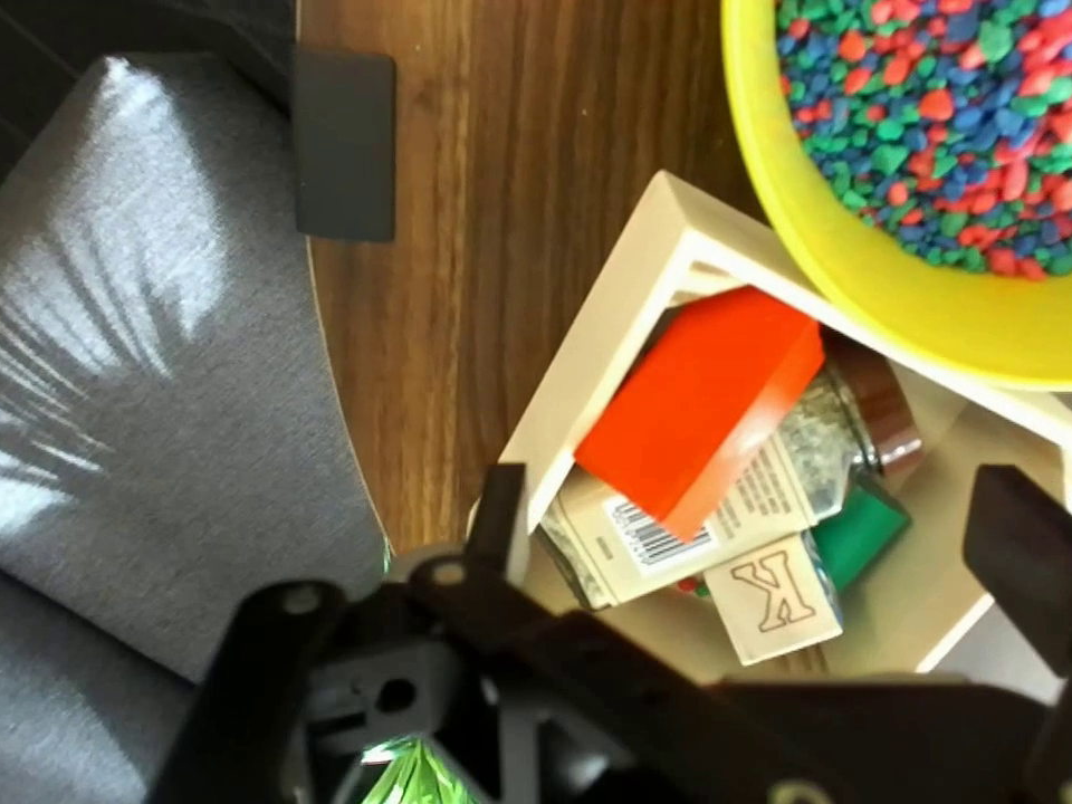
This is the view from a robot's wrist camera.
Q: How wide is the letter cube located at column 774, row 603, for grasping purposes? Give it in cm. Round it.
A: Somewhere near 3 cm.
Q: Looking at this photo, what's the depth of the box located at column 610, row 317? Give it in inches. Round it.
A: Around 8 in.
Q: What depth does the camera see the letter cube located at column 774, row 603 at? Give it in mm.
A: Approximately 230 mm.
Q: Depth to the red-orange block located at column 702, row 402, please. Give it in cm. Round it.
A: The red-orange block located at column 702, row 402 sits about 19 cm away.
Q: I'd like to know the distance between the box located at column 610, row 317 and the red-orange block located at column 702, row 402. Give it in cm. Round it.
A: ~4 cm
